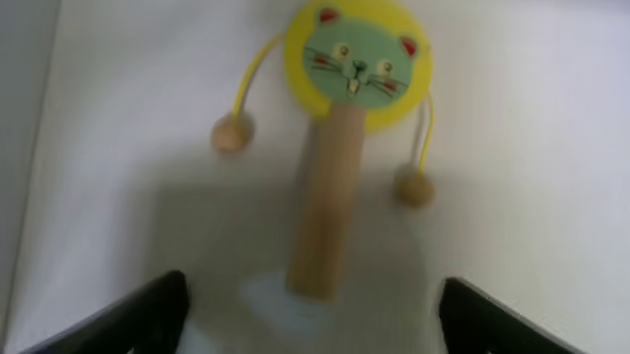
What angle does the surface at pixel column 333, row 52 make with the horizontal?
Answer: Roughly 6 degrees.
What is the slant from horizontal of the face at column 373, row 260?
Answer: Roughly 0 degrees.
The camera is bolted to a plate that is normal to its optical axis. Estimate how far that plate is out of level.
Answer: Roughly 10 degrees.
